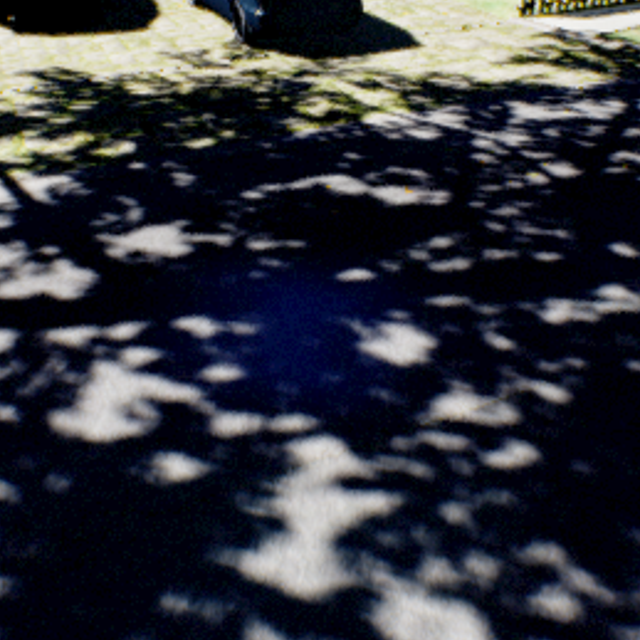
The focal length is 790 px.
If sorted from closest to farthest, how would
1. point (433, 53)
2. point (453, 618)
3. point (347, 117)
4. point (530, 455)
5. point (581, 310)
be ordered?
point (453, 618)
point (530, 455)
point (581, 310)
point (347, 117)
point (433, 53)

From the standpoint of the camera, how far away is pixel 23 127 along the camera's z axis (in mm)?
9213

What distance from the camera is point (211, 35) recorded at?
41.7 feet

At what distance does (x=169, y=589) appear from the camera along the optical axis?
431cm

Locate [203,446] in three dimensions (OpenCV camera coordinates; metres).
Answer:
(-0.71, 0.70, 5.07)

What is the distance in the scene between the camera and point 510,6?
14170 millimetres

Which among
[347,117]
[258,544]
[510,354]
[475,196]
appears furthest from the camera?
[347,117]

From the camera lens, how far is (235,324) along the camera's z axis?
604cm

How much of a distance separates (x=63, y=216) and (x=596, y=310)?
4.81m

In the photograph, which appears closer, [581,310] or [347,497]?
[347,497]

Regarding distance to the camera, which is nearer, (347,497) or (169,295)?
(347,497)

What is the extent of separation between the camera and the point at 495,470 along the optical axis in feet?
16.1

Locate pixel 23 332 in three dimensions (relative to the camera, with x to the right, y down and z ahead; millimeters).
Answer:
(-2200, 42, 5994)

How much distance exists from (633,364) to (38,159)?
632cm

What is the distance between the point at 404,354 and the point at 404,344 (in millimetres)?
111

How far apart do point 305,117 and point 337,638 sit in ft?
21.6

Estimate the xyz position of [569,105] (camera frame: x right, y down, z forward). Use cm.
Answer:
(316, -274, 968)

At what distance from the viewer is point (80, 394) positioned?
5444 mm

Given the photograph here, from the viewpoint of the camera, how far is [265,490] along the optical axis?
4797 mm

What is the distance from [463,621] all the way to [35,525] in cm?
228

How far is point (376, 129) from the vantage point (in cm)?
911

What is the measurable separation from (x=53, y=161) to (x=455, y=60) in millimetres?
6003

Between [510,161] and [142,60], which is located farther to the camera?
[142,60]
